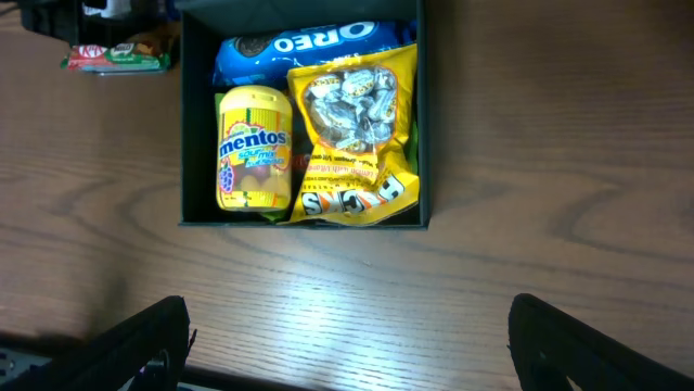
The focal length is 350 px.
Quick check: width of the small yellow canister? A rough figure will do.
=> ~2 inches
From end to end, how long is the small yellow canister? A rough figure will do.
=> ~4 inches
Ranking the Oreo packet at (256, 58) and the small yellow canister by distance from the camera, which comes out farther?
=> The Oreo packet
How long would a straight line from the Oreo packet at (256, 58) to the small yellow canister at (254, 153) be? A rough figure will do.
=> ~4 inches
